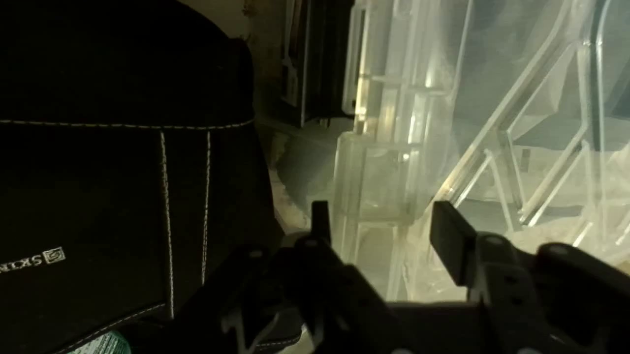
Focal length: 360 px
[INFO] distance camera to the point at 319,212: 15.0 cm
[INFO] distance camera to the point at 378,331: 7.6 cm
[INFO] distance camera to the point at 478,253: 11.9 cm
